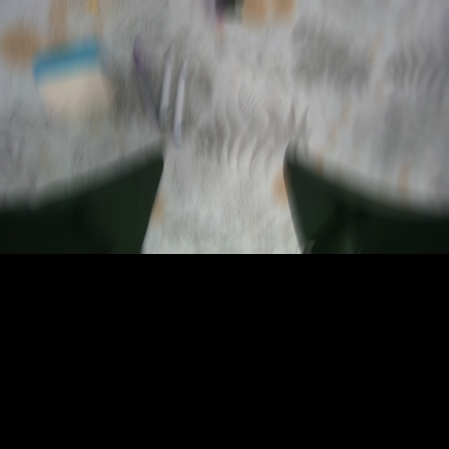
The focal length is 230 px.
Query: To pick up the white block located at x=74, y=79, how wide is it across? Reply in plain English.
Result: My estimate is 1.9 centimeters.
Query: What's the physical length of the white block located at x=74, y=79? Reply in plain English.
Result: That's around 6.2 centimeters.
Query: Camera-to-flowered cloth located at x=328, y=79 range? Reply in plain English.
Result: 31.1 centimeters.
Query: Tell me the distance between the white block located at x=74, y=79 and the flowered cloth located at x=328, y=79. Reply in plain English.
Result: Approximately 31.0 centimeters.
